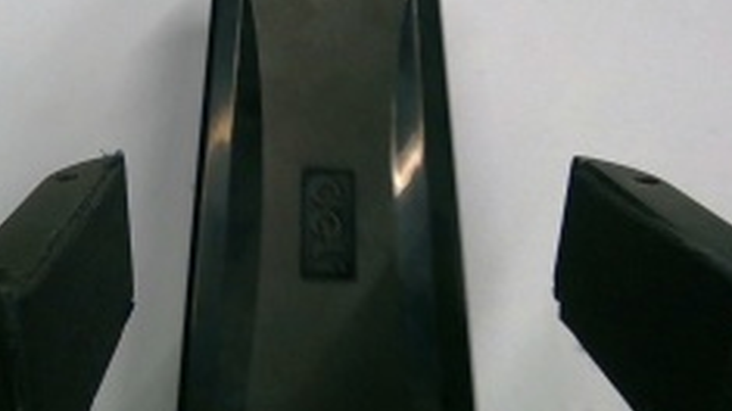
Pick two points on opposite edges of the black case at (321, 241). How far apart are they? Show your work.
True size ≈ 4.8 cm
Edges: (194, 241), (459, 241)
Apparent size = 459 − 194 = 265 px
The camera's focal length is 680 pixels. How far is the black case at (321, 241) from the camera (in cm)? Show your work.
Distance = focal length × true size / apparent size = 680 × 4.8 / 265 = 12.3 cm
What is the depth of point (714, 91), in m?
0.17
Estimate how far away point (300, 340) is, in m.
0.11
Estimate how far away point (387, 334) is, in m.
0.11
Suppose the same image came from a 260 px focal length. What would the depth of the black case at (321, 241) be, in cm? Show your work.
Distance = focal length × true size / apparent size = 260 × 4.8 / 265 = 4.7 cm
